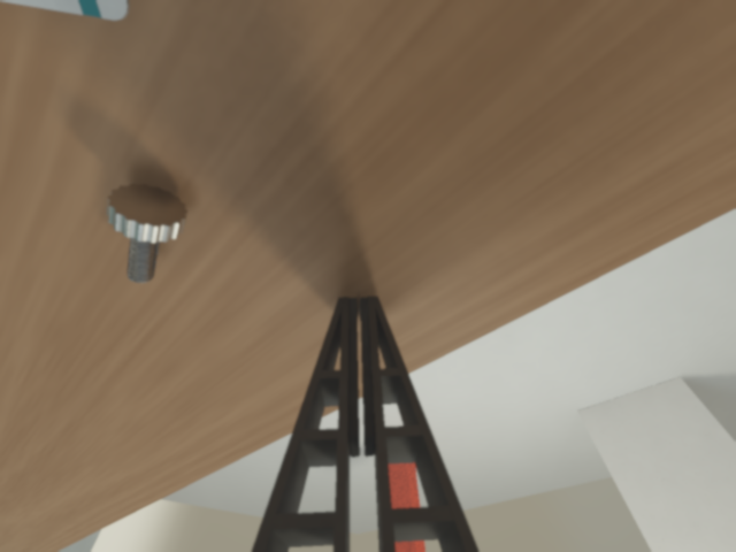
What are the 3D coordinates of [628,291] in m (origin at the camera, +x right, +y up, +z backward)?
(1.180, -0.070, -1.408)

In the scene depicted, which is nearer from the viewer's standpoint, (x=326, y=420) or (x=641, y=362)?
(x=641, y=362)

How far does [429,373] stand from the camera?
183.1 centimetres

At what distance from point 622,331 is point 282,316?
203.1 cm

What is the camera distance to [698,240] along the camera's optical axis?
4.023ft

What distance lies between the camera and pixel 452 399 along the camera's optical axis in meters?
2.051

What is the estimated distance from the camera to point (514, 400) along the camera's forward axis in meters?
2.078

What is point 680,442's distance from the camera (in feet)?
5.783

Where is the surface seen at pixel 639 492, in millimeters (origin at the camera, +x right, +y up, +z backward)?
(1548, -1234, -1769)

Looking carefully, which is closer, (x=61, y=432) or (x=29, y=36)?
(x=29, y=36)

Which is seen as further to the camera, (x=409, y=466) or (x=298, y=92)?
(x=409, y=466)

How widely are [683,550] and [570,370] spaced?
3.092ft

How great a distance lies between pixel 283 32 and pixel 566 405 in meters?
2.666

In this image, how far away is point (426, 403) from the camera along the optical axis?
6.810 ft

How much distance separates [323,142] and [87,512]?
0.380 meters

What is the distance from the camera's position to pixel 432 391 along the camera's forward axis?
197.5cm

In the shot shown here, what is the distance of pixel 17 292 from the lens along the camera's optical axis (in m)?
0.095
